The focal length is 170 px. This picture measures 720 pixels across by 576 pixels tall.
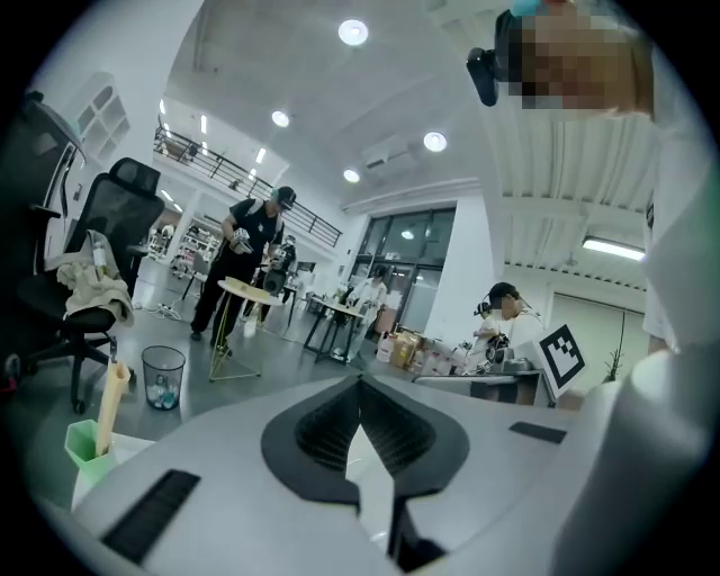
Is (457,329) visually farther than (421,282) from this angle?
No

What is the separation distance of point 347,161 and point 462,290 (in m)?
5.69

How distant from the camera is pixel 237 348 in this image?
5.032 ft

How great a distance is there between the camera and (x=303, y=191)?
6036mm

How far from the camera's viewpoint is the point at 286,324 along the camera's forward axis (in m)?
3.35

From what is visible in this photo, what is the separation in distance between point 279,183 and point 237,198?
1.77m

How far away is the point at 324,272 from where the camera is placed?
7.25m

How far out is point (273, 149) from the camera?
4.81 m

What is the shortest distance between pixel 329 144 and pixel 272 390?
6745 millimetres

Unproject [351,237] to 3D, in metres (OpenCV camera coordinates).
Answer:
(-0.362, -2.109, 6.859)

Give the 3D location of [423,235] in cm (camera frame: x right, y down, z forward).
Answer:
(199.4, -167.2, 503.1)

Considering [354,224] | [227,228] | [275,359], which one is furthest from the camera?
[354,224]

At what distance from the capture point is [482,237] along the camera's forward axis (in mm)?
3358

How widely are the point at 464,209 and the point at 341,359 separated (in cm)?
458.1

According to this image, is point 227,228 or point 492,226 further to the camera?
point 492,226

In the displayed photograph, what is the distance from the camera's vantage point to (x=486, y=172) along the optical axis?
1.22m

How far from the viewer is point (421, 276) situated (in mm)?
4694

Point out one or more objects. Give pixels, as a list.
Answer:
- green cup [86, 441]
